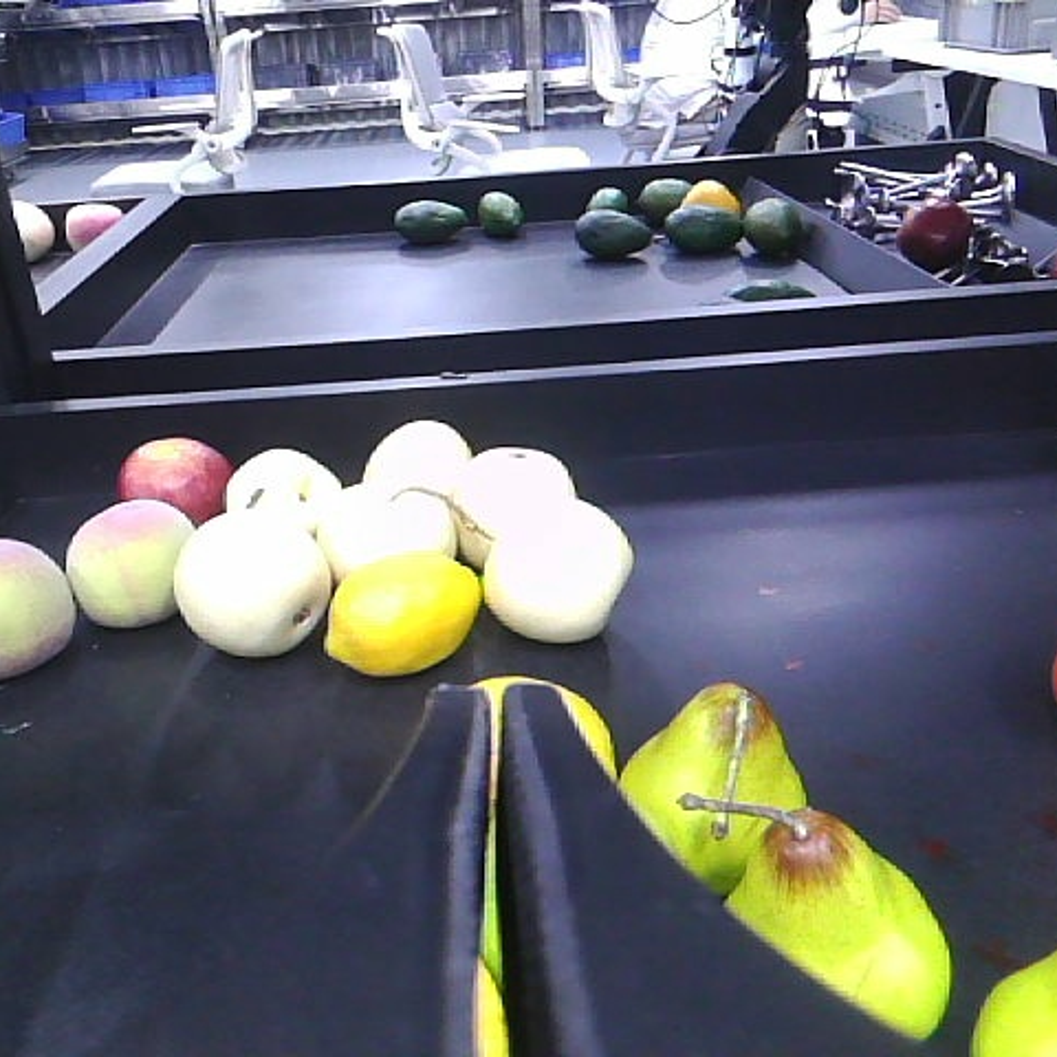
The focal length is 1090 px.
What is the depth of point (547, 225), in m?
1.584
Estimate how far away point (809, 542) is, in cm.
71.5
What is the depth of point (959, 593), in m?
0.649
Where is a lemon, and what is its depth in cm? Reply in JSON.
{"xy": [406, 606], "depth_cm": 58.3}
